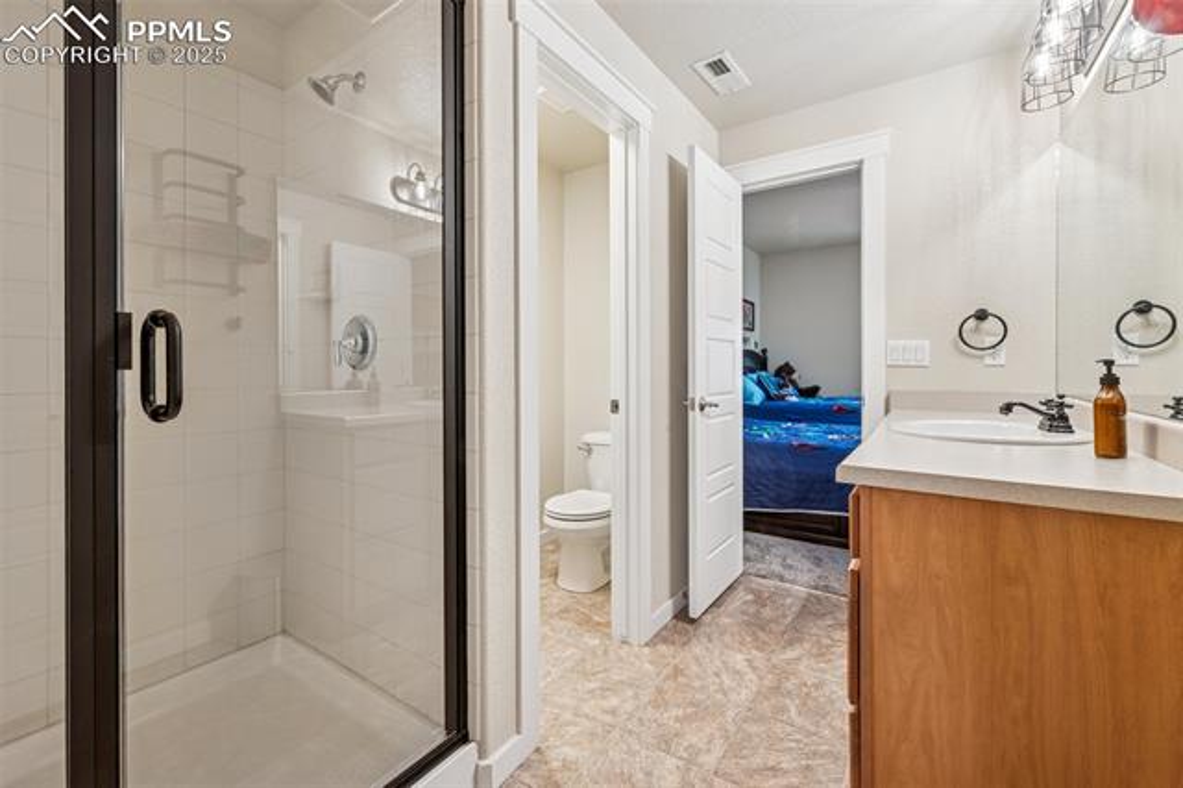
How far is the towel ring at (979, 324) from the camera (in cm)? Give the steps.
Edge pixels: (956, 330), (1009, 330)
Real size ≈ 21.5 cm
Size in pixels = 1009 - 956 = 53 px
Focal length ≈ 490 px
Distance = focal length · real size / size in pixels = 490 · 21.5 / 53 = 198.8 cm
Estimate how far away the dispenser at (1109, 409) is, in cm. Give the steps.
Edge pixels: (1109, 358), (1109, 459)
Real size ≈ 22.9 cm
Size in pixels = 459 - 358 = 101 px
Distance = focal length · real size / size in pixels = 490 · 22.9 / 101 = 111.1 cm
